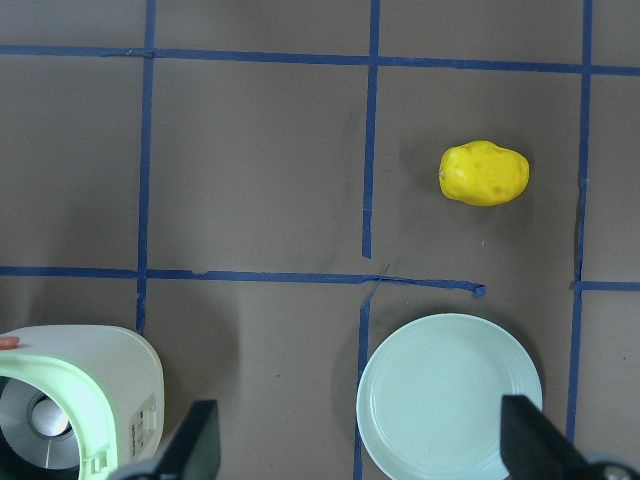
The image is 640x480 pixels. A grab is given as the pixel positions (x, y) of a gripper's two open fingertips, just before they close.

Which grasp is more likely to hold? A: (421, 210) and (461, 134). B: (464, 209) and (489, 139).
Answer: B

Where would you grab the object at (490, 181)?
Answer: [[469, 214], [490, 135]]

